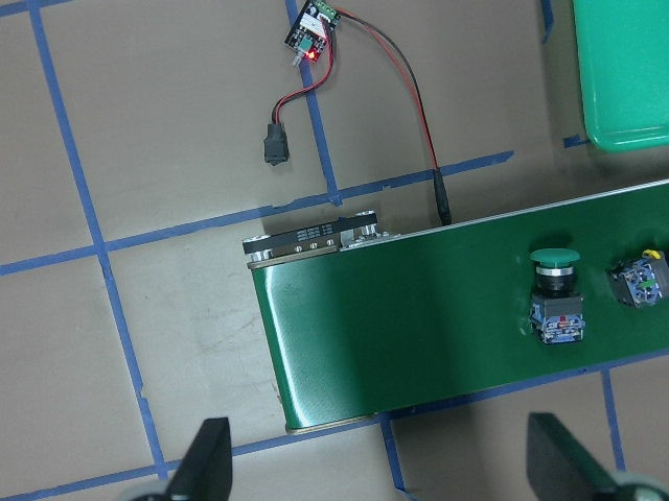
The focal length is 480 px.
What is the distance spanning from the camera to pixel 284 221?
48.6 cm

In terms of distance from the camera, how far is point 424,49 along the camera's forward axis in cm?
47.3

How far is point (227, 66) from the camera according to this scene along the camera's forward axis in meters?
0.47

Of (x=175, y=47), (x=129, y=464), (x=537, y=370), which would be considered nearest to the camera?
(x=537, y=370)

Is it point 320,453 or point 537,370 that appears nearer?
point 537,370

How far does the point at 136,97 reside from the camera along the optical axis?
46.8 cm

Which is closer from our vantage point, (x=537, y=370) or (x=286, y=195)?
(x=537, y=370)

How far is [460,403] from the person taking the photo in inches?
20.16

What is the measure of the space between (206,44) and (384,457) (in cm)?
45.8

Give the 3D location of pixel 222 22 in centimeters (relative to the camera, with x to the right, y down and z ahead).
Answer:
(-11.0, -22.1, 46.4)

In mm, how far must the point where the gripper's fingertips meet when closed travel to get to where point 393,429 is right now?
379

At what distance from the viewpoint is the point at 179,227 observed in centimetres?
48.3

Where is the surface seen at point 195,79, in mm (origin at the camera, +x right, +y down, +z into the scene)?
(-137, -167, 469)

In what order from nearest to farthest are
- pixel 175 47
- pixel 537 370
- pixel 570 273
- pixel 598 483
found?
1. pixel 598 483
2. pixel 570 273
3. pixel 537 370
4. pixel 175 47

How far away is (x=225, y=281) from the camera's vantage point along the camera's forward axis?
1.608ft

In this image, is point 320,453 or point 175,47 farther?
point 320,453

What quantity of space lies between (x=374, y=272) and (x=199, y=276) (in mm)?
186

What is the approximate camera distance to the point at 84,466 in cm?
50.6

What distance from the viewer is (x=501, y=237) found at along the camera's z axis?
419 mm

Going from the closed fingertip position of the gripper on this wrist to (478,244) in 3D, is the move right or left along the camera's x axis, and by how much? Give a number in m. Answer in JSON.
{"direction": "right", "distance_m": 0.109}

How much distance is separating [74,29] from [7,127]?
4.53 inches

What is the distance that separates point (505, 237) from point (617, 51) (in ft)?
0.77

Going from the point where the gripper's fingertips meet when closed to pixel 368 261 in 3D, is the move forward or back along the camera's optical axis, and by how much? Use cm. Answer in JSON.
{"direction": "forward", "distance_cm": 25.6}

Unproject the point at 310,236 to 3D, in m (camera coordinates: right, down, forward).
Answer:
(-0.023, -0.014, 0.432)

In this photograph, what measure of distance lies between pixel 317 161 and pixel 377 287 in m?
0.15

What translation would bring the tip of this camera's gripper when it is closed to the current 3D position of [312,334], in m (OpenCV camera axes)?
(-0.034, 0.014, 0.260)

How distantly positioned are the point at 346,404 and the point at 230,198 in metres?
0.23
